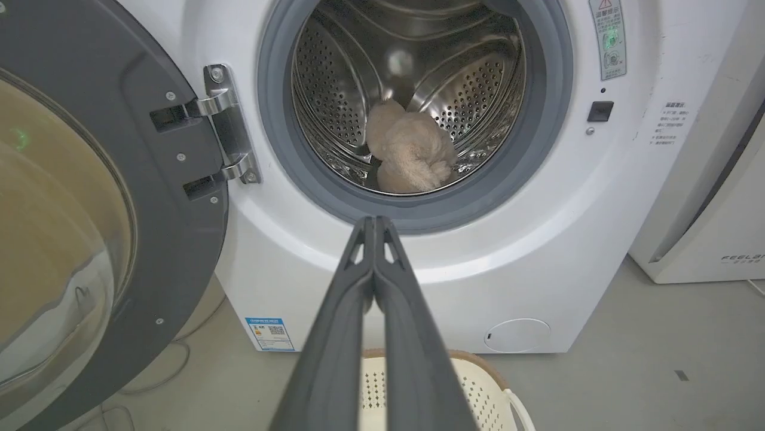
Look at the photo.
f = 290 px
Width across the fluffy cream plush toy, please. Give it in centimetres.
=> 13.9 cm.
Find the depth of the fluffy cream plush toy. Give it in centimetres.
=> 46.6 cm.
